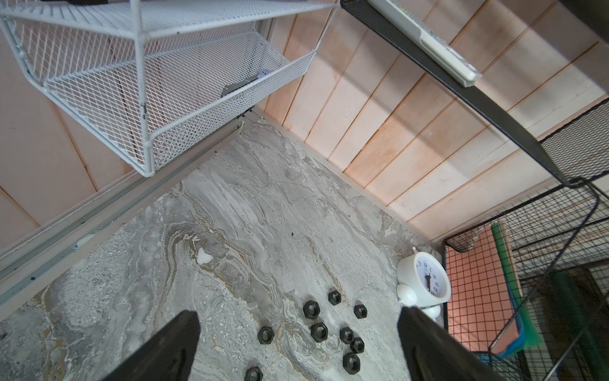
Along the gripper's pointing direction, the white alarm clock at x=422, y=274 lies ahead of the fingertips by 23 cm.
The move that takes the tool tip to the small black hexagonal nut at x=318, y=328, in its own frame, is 3 cm to the right, 20 cm down and 12 cm forward.
The horizontal offset in the image from the tool tip to the white alarm clock at x=422, y=274 is 23 cm to the right.
